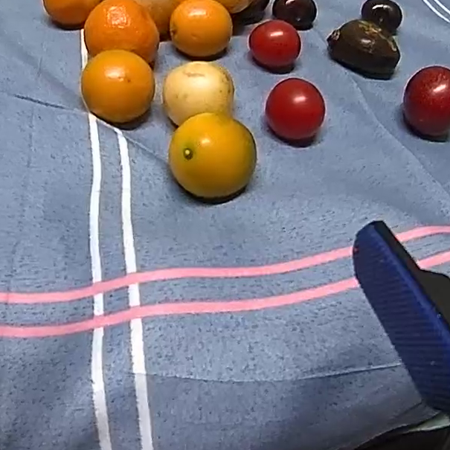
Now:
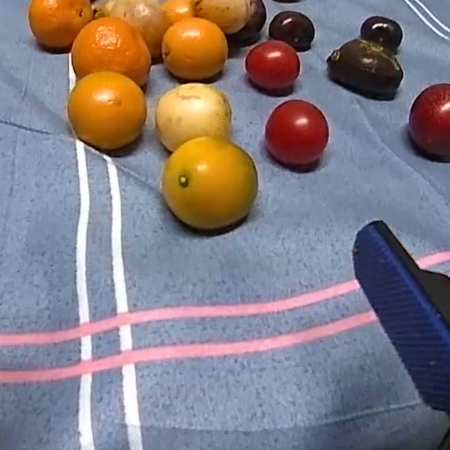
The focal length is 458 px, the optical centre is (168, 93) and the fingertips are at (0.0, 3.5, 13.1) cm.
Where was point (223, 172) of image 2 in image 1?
[225, 146]
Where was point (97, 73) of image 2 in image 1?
[109, 51]
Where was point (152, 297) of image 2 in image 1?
[158, 258]
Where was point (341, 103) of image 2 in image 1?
[339, 81]
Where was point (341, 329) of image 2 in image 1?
[327, 292]
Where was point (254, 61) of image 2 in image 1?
[258, 39]
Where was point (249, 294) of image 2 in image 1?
[244, 258]
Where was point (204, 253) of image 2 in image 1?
[206, 220]
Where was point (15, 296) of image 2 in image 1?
[34, 259]
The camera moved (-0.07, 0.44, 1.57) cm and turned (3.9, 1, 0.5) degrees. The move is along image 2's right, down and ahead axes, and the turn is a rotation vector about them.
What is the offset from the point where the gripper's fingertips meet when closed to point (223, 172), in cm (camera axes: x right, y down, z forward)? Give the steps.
In image 1: (225, 146)
Lens distortion: small
Corrected for the turn = (225, 146) rotated by (-3.9, -1, -0.5) degrees = (218, 177)
Shift in x = 218 - 223 = -5 px, too small to triangulate
Depth by eye ≈ 16.8 cm
Right of the camera = (x - centre x) * depth / focal length = (223 - 168) * 16.8 / 458 = 2.0 cm
Down from the camera = (y - centre y) * depth / focal length = (172 - 93) * 16.8 / 458 = 2.9 cm
From the fingertips = (right, down, depth) - fingertips = (2.0, 2.9, 16.8) - (0.0, 3.5, 13.1) = (2.0, -0.6, 3.7) cm
Would the fingertips close on that exact spot? no
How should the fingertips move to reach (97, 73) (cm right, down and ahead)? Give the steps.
In image 1: (109, 51)
Lens distortion: small
Corrected for the turn = (109, 51) rotated by (-3.9, -1, -0.5) degrees = (101, 83)
Shift in y = 83 - 73 = 10 px
Pixels from centre = 83 - 93 = -10 px
Depth = (focal length * move down - pixels from centre * move ahead) / shift = (458 * 0.44 - (-10) * 1.57) / 10 = (201.52 - (-15.7)) / 10 = 217.22 / 10 = 21.7 cm
Right of the camera = (x - centre x) * depth / focal length = (97 - 168) * 21.7 / 458 = -3.4 cm
Down from the camera = (y - centre y) * depth / focal length = (73 - 93) * 21.7 / 458 = -0.9 cm
From the fingertips = (right, down, depth) - fingertips = (-3.4, -0.9, 21.7) - (0.0, 3.5, 13.1) = (-3.4, -4.4, 8.6) cm
Would the fingertips close on that exact spot? no
